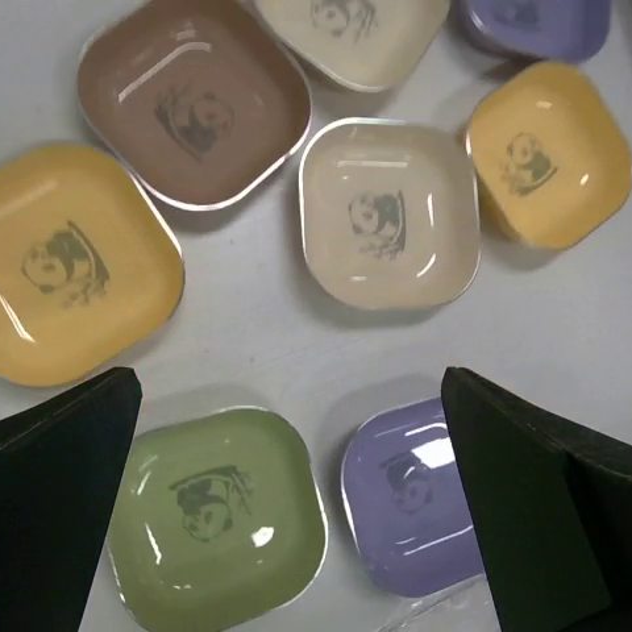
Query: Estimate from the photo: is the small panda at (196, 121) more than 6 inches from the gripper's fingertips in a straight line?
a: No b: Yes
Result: b
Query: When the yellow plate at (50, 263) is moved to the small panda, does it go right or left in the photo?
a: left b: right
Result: b
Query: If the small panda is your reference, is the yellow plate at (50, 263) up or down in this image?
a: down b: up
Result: a
